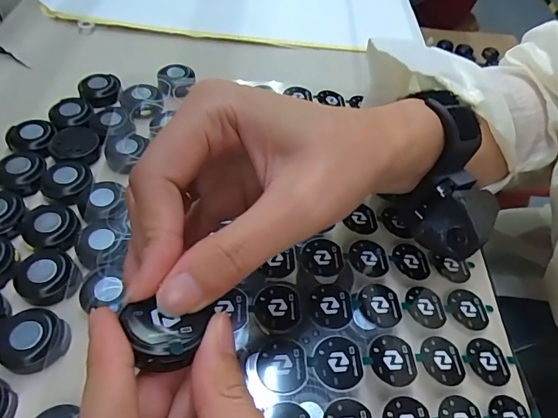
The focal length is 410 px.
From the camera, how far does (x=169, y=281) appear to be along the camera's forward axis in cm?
14.1

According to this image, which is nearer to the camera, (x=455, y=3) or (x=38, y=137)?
(x=38, y=137)

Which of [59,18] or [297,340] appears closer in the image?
[297,340]

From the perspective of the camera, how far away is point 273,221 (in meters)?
0.146

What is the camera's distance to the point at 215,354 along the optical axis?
13.4 cm

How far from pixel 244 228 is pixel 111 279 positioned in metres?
0.107

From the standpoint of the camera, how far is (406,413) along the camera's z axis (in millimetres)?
189

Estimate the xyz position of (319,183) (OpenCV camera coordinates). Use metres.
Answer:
(0.015, -0.009, 0.151)

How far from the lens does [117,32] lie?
0.376m

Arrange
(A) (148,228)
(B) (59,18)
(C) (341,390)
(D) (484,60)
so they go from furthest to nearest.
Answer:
(D) (484,60) → (B) (59,18) → (C) (341,390) → (A) (148,228)

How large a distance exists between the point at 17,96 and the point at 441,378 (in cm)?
35.5

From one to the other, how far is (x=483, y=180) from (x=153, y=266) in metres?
0.228

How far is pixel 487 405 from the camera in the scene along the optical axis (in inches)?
7.93

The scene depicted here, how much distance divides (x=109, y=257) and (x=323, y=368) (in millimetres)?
129

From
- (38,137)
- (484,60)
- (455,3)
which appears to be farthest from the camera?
(455,3)

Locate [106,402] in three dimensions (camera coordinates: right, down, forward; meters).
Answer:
(-0.046, 0.052, 0.110)

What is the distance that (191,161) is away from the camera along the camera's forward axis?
14.8 cm

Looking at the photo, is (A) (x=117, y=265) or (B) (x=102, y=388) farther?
(A) (x=117, y=265)

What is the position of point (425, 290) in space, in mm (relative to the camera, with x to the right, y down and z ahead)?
(84, 47, 235)

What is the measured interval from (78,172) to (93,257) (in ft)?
0.214

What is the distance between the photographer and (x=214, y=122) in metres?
0.151

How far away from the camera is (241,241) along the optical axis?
0.143 metres

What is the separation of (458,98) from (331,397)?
170 millimetres
